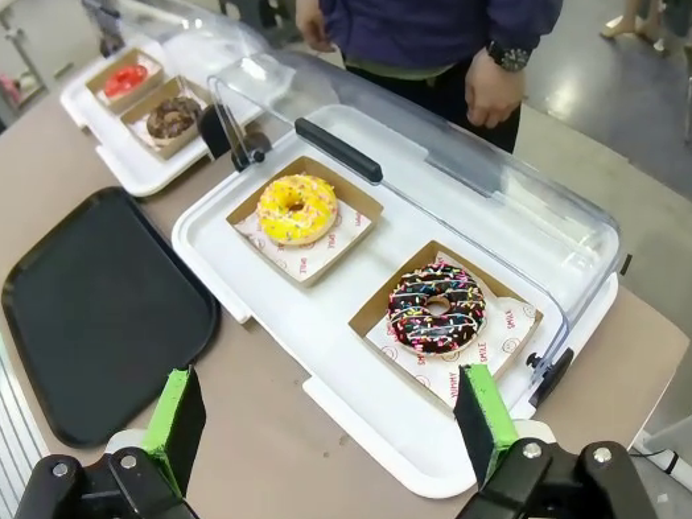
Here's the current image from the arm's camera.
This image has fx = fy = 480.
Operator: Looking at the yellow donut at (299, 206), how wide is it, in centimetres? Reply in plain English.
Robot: Edge to edge, the yellow donut at (299, 206) spans 9.3 cm.
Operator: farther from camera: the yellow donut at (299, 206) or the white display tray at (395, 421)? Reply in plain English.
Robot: Of the yellow donut at (299, 206) and the white display tray at (395, 421), the one with the larger depth is the yellow donut.
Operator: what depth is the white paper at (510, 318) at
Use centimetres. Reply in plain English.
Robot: The distance from the camera to the white paper at (510, 318) is 44.3 cm.
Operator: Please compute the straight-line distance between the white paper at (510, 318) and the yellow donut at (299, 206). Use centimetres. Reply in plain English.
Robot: The segment joining the white paper at (510, 318) and the yellow donut at (299, 206) has a length of 27.4 cm.
